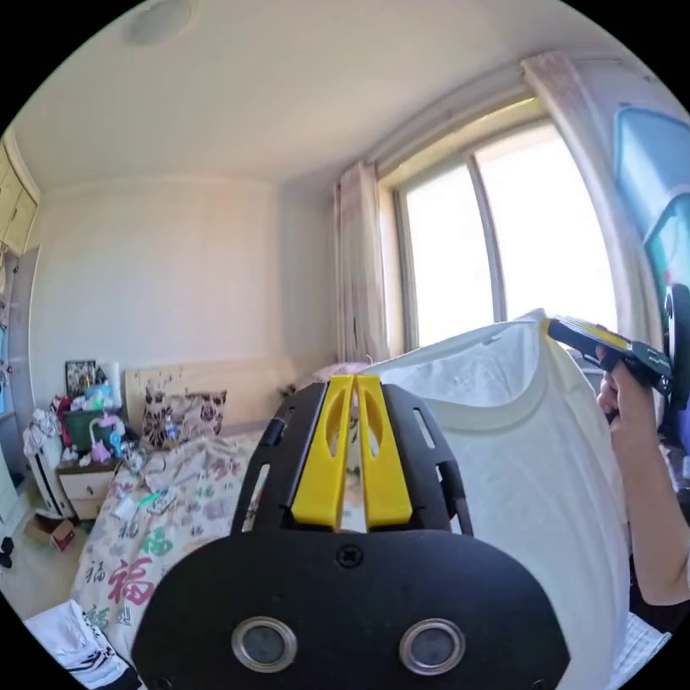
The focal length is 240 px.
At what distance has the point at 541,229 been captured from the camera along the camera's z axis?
1216 mm

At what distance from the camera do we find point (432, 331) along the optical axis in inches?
83.65

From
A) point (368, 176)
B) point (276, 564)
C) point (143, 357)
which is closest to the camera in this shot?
point (276, 564)

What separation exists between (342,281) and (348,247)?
1.261 ft

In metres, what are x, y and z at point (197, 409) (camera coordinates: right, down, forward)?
(-1.266, 0.519, 1.747)

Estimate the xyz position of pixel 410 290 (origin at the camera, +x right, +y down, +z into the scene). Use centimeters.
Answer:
(64.9, -55.4, 229.2)

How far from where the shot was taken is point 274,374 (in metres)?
2.52

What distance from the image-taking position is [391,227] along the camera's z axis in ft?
7.78

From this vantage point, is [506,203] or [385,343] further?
[385,343]

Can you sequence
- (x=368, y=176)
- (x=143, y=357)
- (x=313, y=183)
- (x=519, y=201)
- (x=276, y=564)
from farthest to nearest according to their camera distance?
(x=313, y=183) > (x=368, y=176) > (x=143, y=357) > (x=519, y=201) > (x=276, y=564)

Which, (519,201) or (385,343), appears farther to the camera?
(385,343)

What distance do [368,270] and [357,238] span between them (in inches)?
16.45

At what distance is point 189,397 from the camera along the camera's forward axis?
178.7 cm

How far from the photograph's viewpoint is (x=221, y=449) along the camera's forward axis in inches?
58.56

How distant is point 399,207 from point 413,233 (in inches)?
16.11

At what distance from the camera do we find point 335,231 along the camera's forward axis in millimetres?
2722

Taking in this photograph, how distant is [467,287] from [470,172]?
103.1cm

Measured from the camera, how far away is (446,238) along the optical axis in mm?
1927

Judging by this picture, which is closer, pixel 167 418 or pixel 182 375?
pixel 167 418

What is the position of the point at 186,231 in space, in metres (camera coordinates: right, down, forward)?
(-1.697, -1.255, 2.077)

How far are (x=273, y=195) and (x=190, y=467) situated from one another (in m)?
3.02

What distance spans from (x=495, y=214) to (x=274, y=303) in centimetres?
231.4

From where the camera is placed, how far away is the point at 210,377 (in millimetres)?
2123
